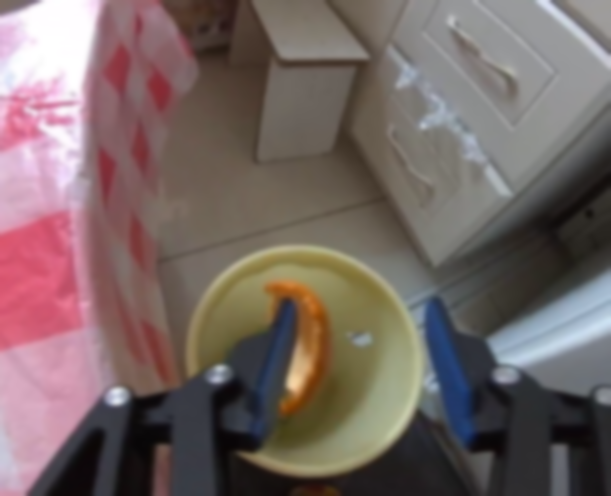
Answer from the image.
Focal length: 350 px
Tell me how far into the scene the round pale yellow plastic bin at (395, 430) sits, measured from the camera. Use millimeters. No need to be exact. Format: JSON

{"result_mm": 283}

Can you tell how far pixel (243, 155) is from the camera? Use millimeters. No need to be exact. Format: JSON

{"result_mm": 708}

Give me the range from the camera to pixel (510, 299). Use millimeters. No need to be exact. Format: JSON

{"result_mm": 691}

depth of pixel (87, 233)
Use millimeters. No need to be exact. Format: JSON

{"result_mm": 139}

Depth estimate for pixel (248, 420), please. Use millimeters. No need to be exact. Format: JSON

{"result_mm": 71}

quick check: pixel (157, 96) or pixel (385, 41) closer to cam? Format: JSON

{"result": "pixel (157, 96)"}

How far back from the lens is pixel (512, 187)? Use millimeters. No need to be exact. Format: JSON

{"result_mm": 395}

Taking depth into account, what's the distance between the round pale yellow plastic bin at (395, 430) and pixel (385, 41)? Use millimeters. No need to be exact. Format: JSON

{"result_mm": 577}

